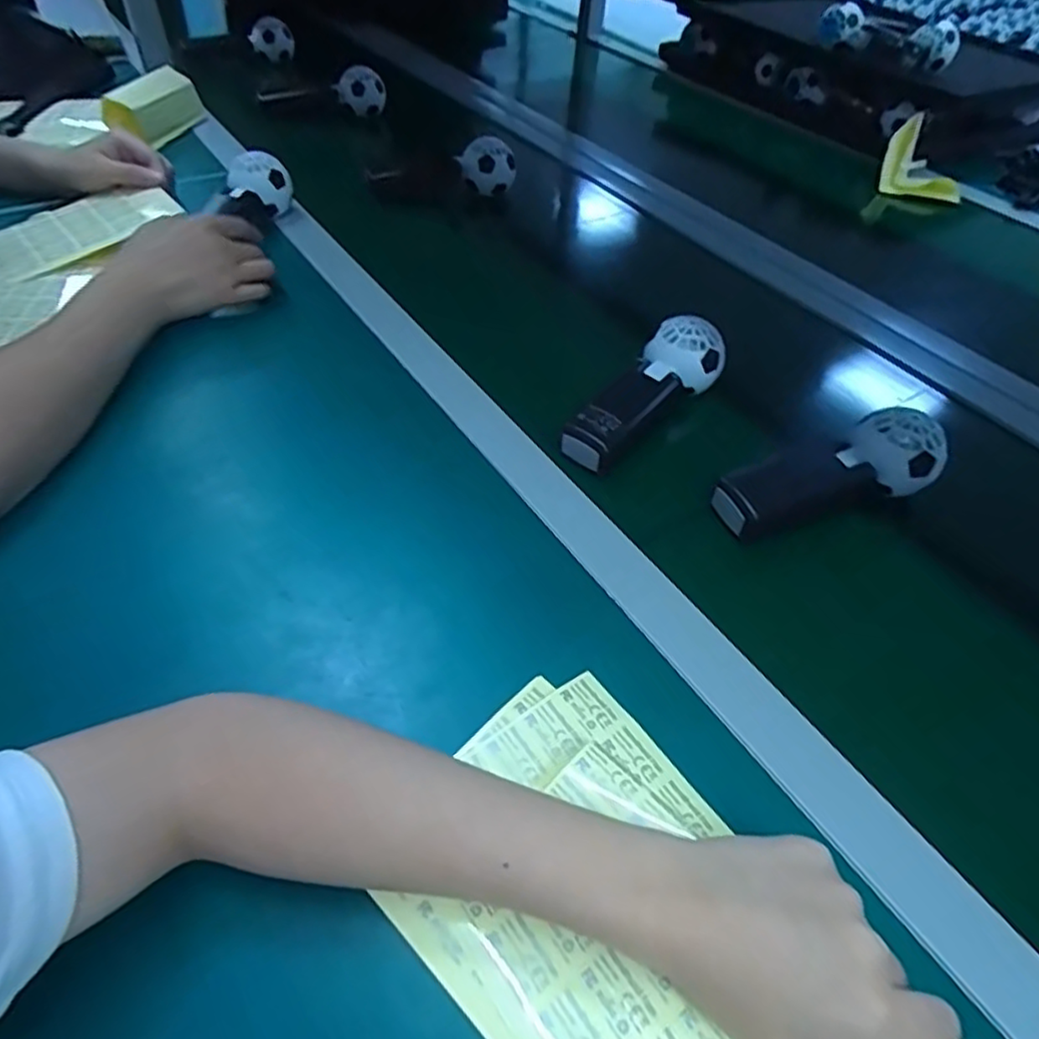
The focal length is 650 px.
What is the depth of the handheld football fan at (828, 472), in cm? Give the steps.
Opposite edges: (711, 504), (947, 438)
Actual size ≈ 17.1 cm
Apparent size = √((947 - 711)² + (504 - 438)²) = 245 px
Distance from the camera = focal length · actual size / apparent size = 650 · 17.1 / 245 = 45.4 cm
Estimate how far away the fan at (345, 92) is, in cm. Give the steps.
Opposite edges: (259, 91), (386, 105)
Actual size ≈ 18.0 cm
Apparent size = √((386 - 259)² + (105 - 91)²) = 128 px
Distance from the camera = focal length · actual size / apparent size = 650 · 18.0 / 128 = 91.4 cm
